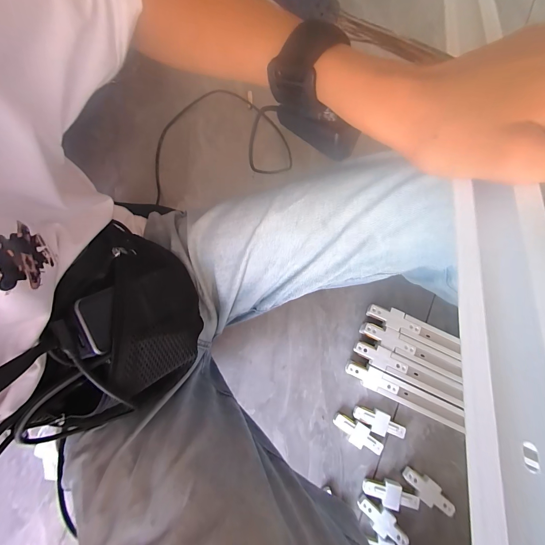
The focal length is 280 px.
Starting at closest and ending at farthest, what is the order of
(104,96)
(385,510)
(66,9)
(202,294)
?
(66,9) < (202,294) < (385,510) < (104,96)

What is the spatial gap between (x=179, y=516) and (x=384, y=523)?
40.4 centimetres

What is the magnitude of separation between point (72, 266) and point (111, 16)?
0.195 m

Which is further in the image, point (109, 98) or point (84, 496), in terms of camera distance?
point (109, 98)

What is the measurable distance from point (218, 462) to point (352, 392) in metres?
0.312

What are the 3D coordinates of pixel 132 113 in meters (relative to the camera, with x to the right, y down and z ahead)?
(-0.298, -0.340, 0.577)

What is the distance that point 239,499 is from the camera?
25.8 centimetres

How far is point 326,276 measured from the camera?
0.284 meters

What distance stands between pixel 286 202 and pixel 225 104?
44.2 cm

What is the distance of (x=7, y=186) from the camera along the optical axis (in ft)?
0.601

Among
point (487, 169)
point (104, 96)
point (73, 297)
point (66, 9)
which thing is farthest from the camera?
point (104, 96)

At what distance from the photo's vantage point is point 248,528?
239 mm

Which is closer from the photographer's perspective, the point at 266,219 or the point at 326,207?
the point at 326,207

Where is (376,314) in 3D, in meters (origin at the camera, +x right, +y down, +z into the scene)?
(0.182, 0.070, 0.497)

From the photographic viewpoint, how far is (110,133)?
23.11 inches

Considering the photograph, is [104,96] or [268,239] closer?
[268,239]

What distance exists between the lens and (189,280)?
13.63 inches

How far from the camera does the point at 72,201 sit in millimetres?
268

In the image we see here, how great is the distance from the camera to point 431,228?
0.217 metres

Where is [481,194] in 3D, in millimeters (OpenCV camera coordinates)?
(108, -41, 142)

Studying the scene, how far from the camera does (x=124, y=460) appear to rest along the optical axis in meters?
0.285

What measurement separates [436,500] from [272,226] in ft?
1.797

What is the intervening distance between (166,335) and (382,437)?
42.8 centimetres
